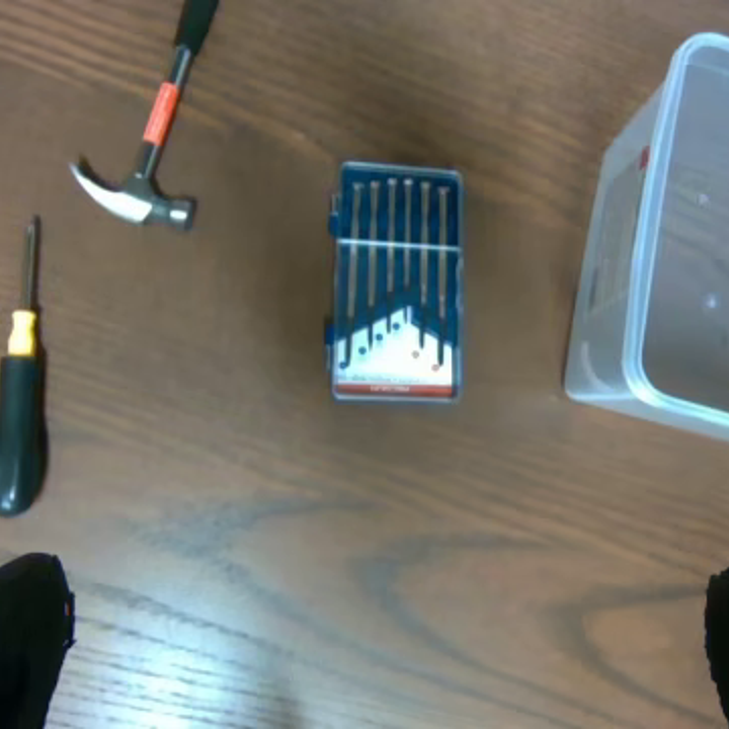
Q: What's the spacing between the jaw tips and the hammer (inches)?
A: Estimated at 12.2 inches.
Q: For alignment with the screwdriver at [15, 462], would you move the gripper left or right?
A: Looks like left.
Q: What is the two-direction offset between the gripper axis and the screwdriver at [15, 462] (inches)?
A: Shift 7.0 inches left and 4.2 inches down.
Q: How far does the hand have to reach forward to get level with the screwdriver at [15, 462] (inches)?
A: It's 7.4 inches.
